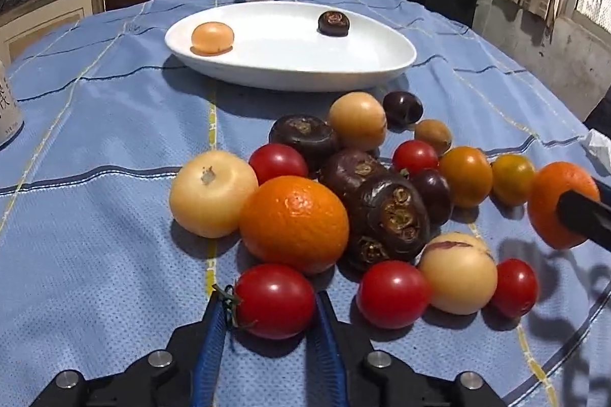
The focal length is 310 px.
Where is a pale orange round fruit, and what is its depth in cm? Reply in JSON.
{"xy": [293, 222], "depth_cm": 11.7}
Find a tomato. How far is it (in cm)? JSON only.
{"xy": [392, 293], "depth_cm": 11.3}
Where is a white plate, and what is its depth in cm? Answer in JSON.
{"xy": [279, 51], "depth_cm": 29.5}
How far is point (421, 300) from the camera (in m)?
0.114
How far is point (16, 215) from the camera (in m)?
0.163
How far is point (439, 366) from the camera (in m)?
0.113
